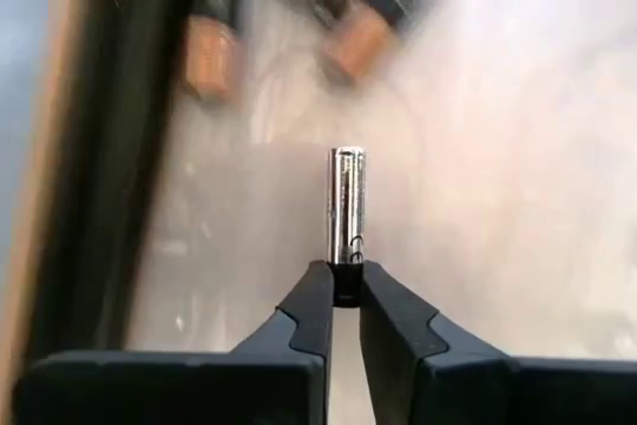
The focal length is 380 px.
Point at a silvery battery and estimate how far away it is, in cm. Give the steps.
Pixel: (347, 201)
Edges: (346, 146), (346, 263)
Size in pixels = 263 - 146 = 117 px
Real size ≈ 3.2 cm
Distance = focal length * real size / size in pixels = 380 * 3.2 / 117 = 10.4 cm
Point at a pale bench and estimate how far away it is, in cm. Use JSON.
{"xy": [530, 213], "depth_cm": 11.6}
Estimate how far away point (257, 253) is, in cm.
11.2
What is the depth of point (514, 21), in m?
0.112
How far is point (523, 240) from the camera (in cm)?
11.6
